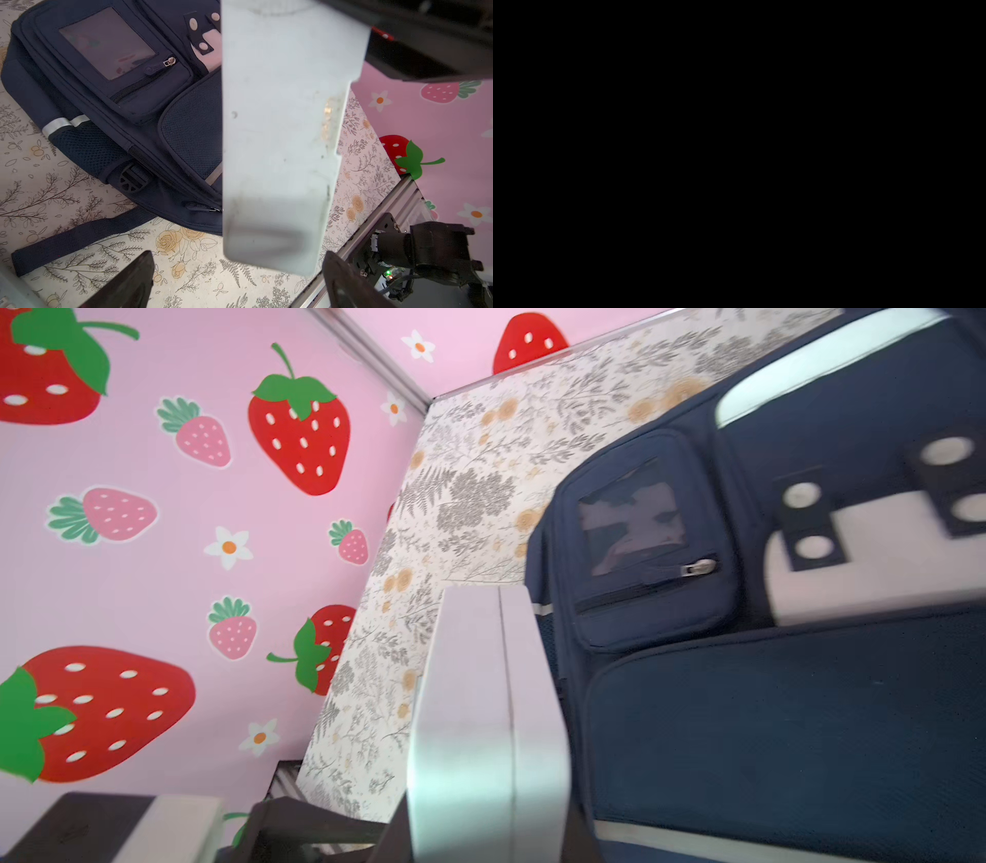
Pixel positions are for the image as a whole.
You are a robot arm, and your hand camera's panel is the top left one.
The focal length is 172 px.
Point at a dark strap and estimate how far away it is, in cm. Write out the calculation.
Pixel: (74, 240)
Edges: (78, 225), (86, 246)
Span in the image = √((86 − 78)² + (246 − 225)²) = 22 px
Physical span ≈ 2.4 cm
Depth = focal length × physical span ÷ span in the image = 172 × 2.4 ÷ 22 = 18.8 cm
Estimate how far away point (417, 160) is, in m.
0.53
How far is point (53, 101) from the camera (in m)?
0.19
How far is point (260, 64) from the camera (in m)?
0.07
